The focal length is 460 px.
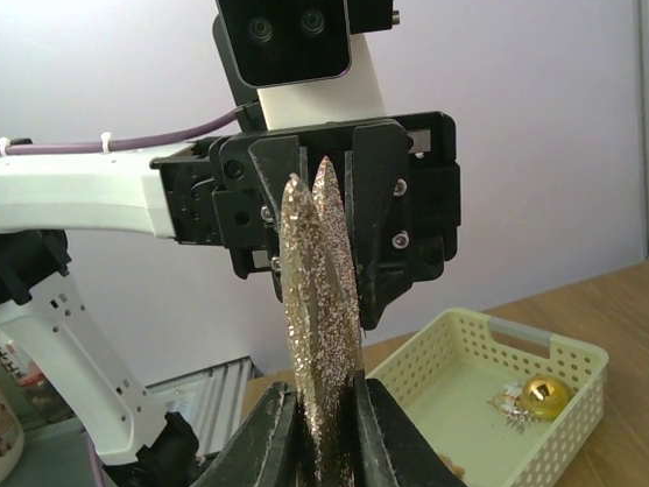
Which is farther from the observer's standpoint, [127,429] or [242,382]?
[242,382]

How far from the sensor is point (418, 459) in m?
0.06

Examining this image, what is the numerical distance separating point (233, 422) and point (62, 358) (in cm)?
33.2

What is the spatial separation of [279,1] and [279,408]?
0.13 meters

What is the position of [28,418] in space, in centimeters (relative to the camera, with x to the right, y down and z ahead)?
(-53.8, 31.9, 81.4)

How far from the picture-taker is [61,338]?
1.326 ft

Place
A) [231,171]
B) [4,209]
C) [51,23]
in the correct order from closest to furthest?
[231,171] → [4,209] → [51,23]

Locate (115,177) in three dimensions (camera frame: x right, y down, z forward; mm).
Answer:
(-139, -44, 302)

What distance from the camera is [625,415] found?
19.14 inches

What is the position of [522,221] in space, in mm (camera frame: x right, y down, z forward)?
(324, -35, 745)

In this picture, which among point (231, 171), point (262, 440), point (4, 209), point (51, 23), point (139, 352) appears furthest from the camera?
point (139, 352)

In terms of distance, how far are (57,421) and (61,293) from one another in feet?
1.80

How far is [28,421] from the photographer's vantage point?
0.81 m

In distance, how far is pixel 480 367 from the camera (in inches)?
24.10

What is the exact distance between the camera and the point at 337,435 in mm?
80

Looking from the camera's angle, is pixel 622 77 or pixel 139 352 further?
pixel 139 352

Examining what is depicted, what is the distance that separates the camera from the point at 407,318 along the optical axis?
0.80 meters

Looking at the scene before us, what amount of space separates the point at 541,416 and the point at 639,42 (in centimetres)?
53.8

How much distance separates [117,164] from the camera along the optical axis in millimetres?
304

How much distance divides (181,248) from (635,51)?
738 mm

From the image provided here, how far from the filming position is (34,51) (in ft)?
1.97

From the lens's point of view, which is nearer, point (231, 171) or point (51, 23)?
point (231, 171)

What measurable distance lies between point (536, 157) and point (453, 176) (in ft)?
1.95
